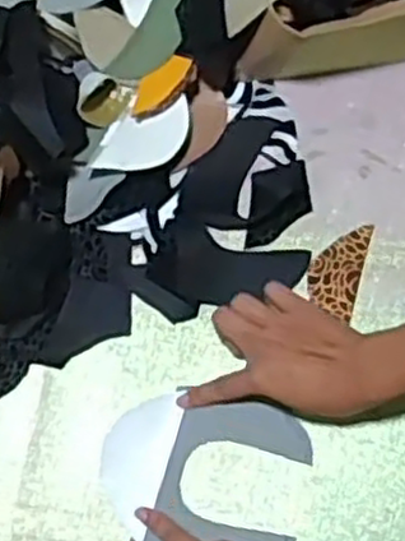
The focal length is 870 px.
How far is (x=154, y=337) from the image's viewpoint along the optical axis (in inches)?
27.15

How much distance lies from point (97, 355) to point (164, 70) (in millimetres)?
232

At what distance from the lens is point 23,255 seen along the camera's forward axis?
0.674m

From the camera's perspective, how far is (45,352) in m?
0.693

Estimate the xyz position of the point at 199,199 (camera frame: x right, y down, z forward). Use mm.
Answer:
(-2, -58, 715)

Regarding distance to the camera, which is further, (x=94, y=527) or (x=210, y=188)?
(x=210, y=188)

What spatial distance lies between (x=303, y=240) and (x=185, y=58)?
6.85 inches

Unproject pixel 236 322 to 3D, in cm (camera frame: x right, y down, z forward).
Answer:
(2.5, 3.8, 63.9)

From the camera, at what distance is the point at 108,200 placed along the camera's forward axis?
0.708 metres

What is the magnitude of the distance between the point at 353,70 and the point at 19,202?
302mm

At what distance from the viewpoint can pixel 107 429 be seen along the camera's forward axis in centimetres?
67.3

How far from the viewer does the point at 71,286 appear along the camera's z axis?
708 millimetres

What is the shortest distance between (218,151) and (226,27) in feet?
0.335

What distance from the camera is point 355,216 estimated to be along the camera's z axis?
2.350 ft

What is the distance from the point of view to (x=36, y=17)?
692mm

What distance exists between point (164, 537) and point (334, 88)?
0.392m

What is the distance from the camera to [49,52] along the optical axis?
718 millimetres

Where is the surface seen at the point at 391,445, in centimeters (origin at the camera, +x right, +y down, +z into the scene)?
(14.3, 13.3, 65.5)

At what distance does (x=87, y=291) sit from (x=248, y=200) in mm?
153
